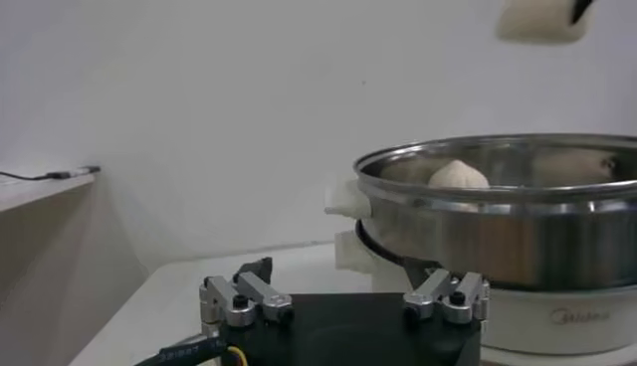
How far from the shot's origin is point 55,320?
0.71 metres

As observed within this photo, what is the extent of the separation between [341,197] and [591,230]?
192 mm

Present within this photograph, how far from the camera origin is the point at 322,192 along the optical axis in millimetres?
672

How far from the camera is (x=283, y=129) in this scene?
63.7cm

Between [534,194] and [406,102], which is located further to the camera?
[406,102]

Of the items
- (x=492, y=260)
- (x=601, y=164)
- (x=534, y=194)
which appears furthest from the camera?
(x=601, y=164)

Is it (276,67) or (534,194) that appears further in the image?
(276,67)

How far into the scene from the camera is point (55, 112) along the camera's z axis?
0.61 meters

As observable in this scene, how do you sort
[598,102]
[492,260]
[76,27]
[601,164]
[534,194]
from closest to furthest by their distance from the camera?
1. [534,194]
2. [492,260]
3. [601,164]
4. [76,27]
5. [598,102]

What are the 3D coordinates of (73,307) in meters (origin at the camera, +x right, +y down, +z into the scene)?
(-0.546, 0.267, 0.710)

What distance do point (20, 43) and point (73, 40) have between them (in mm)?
91

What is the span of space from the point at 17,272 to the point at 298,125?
0.67 meters

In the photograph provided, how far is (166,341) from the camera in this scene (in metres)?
0.44

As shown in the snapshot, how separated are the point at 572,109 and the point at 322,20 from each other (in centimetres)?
53.3

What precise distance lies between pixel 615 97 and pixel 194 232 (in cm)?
90.6

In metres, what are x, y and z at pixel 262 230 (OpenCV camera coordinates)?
(-0.125, 0.092, 0.687)

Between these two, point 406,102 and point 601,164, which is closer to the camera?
point 601,164

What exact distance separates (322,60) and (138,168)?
417 millimetres

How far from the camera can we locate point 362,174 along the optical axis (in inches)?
11.95

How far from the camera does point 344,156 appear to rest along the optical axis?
655 mm

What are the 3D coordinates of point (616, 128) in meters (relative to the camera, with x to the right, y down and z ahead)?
(0.616, -0.120, 0.676)

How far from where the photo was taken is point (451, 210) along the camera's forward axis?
0.23m

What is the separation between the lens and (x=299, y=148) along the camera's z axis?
2.124 feet
